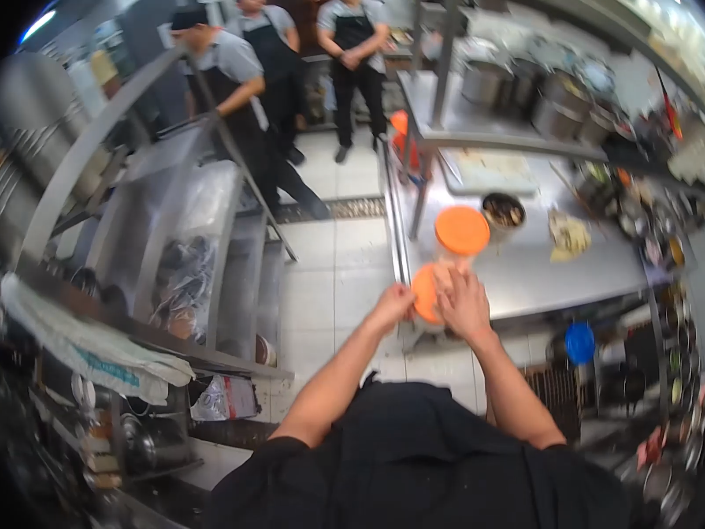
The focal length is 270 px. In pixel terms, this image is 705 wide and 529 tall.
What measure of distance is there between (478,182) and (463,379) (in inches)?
40.80

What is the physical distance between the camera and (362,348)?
19.36 inches

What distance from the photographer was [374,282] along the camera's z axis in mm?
1636

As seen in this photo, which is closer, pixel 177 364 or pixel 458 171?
pixel 177 364

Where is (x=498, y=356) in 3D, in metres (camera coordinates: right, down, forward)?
(0.253, 0.162, 0.406)

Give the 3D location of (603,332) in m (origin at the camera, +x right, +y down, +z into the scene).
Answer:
(1.623, 0.444, 1.148)

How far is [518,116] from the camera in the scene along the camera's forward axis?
1.740ft

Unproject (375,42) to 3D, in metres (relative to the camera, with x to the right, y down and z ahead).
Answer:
(0.112, -1.393, 1.276)

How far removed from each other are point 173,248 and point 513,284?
1.13 m

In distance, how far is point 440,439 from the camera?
0.26 meters

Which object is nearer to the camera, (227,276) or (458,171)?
(458,171)

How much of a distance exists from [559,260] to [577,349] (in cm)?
90.4

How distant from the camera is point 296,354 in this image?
144.0 cm

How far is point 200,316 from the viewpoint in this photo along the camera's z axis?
28.38 inches

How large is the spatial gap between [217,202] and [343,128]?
1.57 m

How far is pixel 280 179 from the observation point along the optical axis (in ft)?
6.64

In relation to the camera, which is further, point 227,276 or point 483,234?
point 227,276

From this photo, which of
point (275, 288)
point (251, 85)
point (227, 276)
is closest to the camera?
point (251, 85)

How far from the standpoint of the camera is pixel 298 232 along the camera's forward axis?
1.91 m

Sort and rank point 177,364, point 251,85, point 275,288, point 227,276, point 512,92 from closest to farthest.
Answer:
point 512,92
point 177,364
point 251,85
point 227,276
point 275,288

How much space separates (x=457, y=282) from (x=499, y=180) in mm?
539

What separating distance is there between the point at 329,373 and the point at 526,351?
59.19 inches

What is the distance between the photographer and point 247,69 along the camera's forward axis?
3.091 ft
